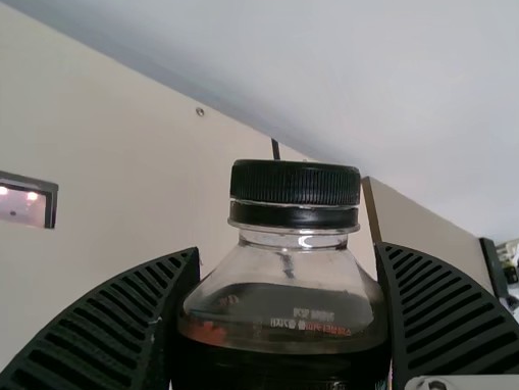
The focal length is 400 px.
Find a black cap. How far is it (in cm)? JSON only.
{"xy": [271, 183], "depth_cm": 10.1}
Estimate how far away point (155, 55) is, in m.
0.52
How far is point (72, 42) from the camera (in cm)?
43.1
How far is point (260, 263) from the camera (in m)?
0.10
